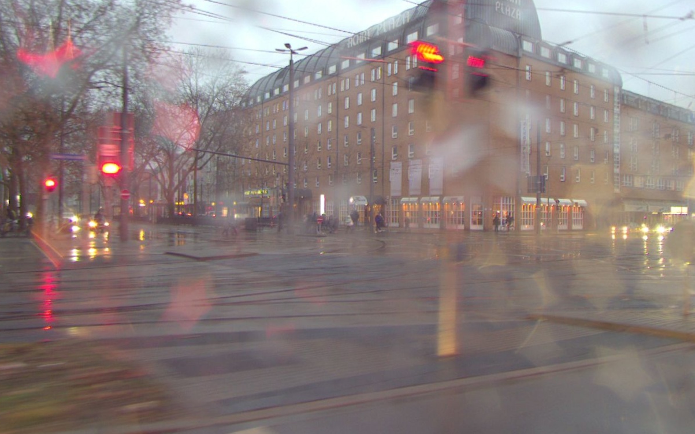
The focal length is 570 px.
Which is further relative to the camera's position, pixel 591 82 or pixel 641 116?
pixel 591 82

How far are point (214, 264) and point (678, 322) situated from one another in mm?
11804

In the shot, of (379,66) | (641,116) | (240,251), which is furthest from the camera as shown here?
(641,116)

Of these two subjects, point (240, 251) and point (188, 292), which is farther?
point (240, 251)

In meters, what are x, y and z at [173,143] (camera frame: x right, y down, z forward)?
(-22.81, -9.17, 73.20)

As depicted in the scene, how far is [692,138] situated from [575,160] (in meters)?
53.4

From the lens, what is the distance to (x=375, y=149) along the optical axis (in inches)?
3115

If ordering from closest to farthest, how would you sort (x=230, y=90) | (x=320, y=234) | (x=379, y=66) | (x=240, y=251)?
(x=379, y=66), (x=240, y=251), (x=320, y=234), (x=230, y=90)

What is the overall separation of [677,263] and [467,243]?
4.56m

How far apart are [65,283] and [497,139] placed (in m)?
57.6

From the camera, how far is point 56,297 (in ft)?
31.9

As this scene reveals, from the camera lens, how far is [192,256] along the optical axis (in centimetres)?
1889

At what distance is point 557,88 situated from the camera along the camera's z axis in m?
72.3

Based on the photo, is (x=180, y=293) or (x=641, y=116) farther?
(x=641, y=116)

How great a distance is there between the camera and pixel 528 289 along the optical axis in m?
12.1

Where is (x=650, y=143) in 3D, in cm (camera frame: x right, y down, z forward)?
(1307, -309, 2523)

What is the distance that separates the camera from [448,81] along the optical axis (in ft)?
20.2

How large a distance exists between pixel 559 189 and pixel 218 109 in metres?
42.8

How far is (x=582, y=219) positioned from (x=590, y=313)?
73.9m

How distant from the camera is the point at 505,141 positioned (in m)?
65.0

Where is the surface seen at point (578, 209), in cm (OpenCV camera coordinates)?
(3038, -100, 7657)

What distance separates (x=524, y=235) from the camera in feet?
204

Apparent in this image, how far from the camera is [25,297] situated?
32.4 ft
